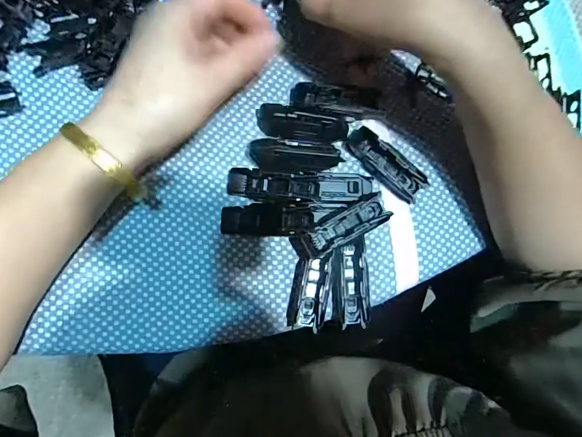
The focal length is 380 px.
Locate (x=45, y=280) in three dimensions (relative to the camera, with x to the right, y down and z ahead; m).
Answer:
(-0.146, 0.037, 0.226)

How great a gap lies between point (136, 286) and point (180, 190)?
0.073m

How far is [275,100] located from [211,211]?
9.7 cm

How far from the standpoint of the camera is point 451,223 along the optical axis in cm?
29.4

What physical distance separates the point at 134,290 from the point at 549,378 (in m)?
0.267

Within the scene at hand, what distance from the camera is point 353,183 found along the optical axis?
276 mm

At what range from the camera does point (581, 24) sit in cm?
33.0

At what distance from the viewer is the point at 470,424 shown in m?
0.220

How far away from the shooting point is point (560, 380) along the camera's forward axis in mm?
221

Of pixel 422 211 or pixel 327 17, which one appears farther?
pixel 422 211

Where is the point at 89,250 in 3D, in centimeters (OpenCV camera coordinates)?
(-13.6, 2.2, 25.7)

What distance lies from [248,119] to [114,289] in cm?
15.3

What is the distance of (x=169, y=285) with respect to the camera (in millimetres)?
262

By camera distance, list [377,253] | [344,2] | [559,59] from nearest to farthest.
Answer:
[344,2]
[377,253]
[559,59]

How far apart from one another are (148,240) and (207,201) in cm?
4.9

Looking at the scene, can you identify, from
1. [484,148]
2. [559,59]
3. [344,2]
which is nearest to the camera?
[344,2]

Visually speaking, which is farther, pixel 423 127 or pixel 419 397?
pixel 423 127

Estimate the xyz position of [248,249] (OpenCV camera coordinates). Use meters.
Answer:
(-0.030, 0.022, 0.271)

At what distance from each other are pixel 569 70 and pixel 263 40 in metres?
0.275

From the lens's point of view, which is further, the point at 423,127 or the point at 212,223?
the point at 423,127

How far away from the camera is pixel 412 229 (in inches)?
11.47

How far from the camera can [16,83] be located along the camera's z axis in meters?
0.263

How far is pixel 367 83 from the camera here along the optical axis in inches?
11.67
